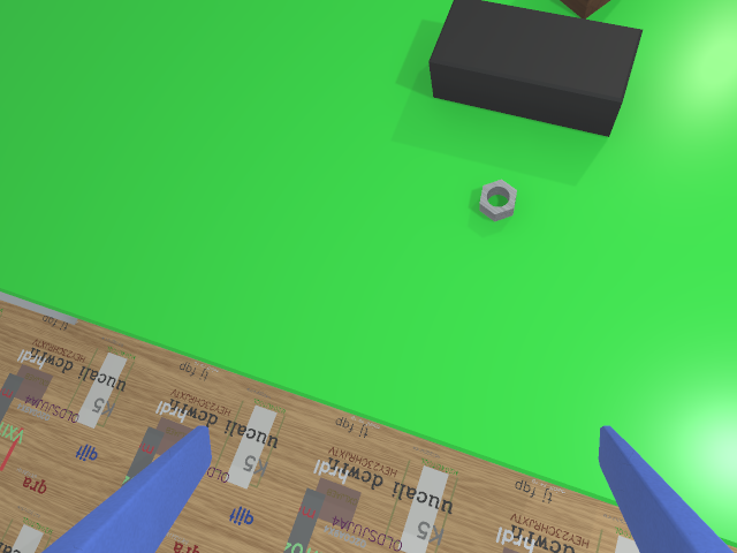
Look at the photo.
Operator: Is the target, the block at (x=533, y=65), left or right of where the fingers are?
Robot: For the block at (x=533, y=65), it's right.
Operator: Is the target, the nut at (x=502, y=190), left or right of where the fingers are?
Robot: For the nut at (x=502, y=190), it's right.
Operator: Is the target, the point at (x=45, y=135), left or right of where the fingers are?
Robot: For the point at (x=45, y=135), it's left.
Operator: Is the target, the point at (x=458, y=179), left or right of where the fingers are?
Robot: For the point at (x=458, y=179), it's right.
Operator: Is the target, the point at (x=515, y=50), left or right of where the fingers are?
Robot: For the point at (x=515, y=50), it's right.
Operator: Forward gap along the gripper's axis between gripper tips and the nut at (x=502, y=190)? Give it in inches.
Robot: Around 7.2 inches forward.
